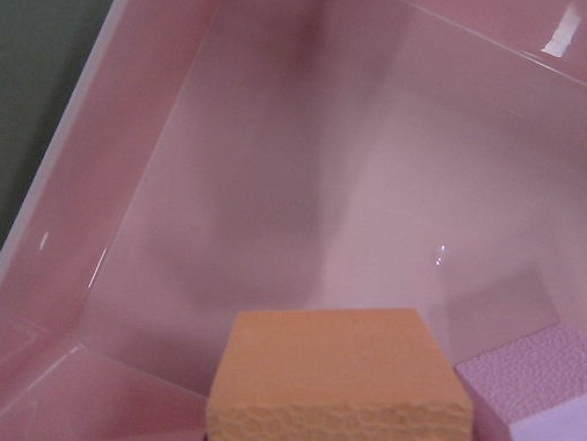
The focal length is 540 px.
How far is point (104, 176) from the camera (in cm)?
21.7
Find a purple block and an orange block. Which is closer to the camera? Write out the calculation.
Purple block: at (551, 385), depth ≈ 22.6 cm
Orange block: at (324, 374), depth ≈ 11.5 cm
Comparison: 11.5 < 22.6
Closer: orange block
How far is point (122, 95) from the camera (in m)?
0.20
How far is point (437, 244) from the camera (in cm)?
27.2
